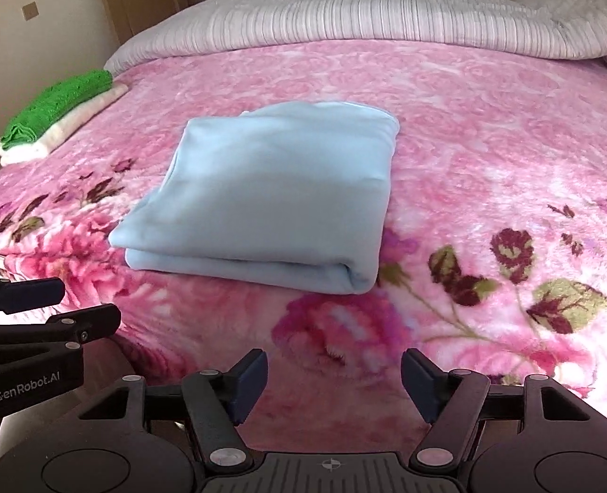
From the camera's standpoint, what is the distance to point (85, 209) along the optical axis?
1.289 feet

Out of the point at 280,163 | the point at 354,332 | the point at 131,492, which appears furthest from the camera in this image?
the point at 280,163

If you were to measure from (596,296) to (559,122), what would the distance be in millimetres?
370

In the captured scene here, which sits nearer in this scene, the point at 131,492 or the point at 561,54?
the point at 131,492

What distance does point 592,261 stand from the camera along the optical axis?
0.230 m

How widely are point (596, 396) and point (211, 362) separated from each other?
0.280 m

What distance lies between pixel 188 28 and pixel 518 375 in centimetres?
114.7

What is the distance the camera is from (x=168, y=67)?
898mm

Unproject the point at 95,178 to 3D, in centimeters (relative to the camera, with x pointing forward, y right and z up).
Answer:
(45.6, -31.2, 10.5)

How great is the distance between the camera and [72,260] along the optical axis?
0.328 m

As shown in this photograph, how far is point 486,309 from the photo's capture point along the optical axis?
0.224 metres

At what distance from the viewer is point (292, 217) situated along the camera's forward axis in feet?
0.877

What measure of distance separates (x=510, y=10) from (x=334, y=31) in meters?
0.515

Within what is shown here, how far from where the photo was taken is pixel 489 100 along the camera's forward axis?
49.7 cm

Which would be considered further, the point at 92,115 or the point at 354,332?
the point at 92,115

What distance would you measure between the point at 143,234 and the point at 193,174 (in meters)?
0.087

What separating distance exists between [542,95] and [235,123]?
0.552m

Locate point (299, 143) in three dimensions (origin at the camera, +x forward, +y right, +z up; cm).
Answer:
(34.3, -0.5, 10.3)

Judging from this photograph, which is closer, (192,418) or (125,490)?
(125,490)

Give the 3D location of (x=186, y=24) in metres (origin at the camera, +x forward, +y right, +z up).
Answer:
(0.900, -0.374, 0.694)

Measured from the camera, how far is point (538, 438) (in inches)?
2.04

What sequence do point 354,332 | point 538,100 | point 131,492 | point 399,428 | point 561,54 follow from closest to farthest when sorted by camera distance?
point 131,492 < point 399,428 < point 354,332 < point 538,100 < point 561,54

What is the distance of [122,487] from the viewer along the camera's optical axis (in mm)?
44
